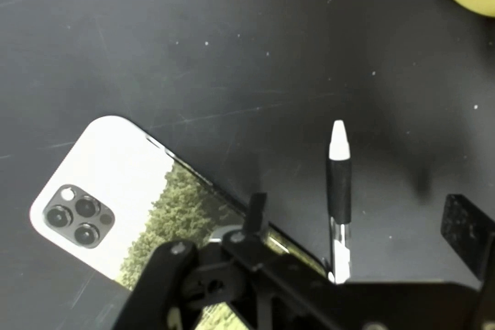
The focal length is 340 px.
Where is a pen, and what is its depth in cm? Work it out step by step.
Location: (339, 151)
Opposite edges: (327, 202), (350, 202)
Size in pixels = 350 - 327 = 23 px
True size ≈ 1.2 cm
Distance = focal length * true size / size in pixels = 340 * 1.2 / 23 = 17.7 cm
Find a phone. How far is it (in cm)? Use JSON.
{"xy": [125, 200], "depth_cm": 16.9}
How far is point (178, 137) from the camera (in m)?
0.170
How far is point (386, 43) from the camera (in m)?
0.162
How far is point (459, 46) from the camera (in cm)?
16.4
